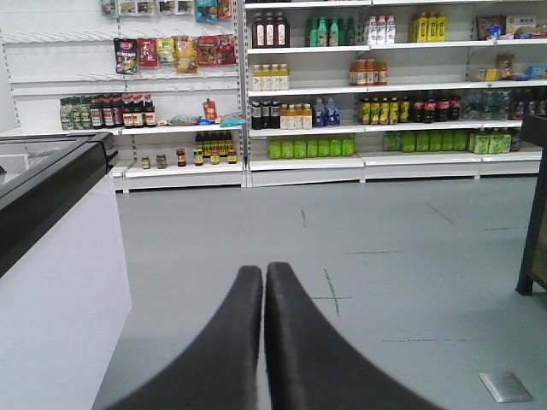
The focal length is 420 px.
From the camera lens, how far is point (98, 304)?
926 mm

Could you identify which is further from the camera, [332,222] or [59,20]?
[59,20]

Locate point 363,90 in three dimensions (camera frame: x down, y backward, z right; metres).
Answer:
(-0.715, -3.117, 0.732)

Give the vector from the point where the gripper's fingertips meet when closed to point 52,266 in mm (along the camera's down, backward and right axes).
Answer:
(105, -609, -362)

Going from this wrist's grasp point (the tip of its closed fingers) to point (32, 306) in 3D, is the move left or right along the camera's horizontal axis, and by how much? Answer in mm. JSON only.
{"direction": "left", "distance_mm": 365}

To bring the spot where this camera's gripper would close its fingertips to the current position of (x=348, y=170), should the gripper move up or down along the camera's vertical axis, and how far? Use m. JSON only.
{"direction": "up", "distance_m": 0.158}

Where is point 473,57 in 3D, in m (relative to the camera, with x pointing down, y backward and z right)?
(-1.016, -3.340, 1.642)

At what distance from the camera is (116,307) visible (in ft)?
3.452

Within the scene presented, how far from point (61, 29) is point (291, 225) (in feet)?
7.386

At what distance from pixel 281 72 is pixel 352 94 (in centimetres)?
68.7

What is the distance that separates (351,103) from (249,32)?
3.220ft

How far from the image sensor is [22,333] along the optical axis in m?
0.651

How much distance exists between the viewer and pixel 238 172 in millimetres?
3165

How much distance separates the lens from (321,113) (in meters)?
3.188

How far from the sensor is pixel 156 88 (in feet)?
10.844

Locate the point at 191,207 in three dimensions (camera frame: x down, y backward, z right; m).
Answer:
(0.134, -2.841, -0.484)

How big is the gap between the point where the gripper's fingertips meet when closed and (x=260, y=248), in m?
2.131

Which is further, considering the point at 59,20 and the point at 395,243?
the point at 59,20

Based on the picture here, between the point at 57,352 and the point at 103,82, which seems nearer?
the point at 57,352

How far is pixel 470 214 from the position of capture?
2.579 meters

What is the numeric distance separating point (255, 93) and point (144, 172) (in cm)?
101.9

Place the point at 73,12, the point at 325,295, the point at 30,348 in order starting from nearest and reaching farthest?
1. the point at 30,348
2. the point at 325,295
3. the point at 73,12

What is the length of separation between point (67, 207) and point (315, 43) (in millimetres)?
2585

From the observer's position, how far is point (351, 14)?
3212 millimetres

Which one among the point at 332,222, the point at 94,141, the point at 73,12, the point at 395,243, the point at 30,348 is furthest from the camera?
the point at 73,12

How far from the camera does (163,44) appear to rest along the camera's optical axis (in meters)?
3.181

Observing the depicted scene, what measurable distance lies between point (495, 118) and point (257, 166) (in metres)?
1.865
